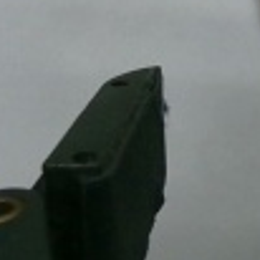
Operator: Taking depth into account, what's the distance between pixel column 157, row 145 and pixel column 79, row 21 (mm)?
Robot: Roughly 87 millimeters
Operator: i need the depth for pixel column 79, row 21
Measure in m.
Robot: Roughly 0.170 meters
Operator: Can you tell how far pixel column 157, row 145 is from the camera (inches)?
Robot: Roughly 3.7 inches
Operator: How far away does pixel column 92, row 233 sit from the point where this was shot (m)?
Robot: Roughly 0.071 meters
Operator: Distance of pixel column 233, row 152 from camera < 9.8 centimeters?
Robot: No
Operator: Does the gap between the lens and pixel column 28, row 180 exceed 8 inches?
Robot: No
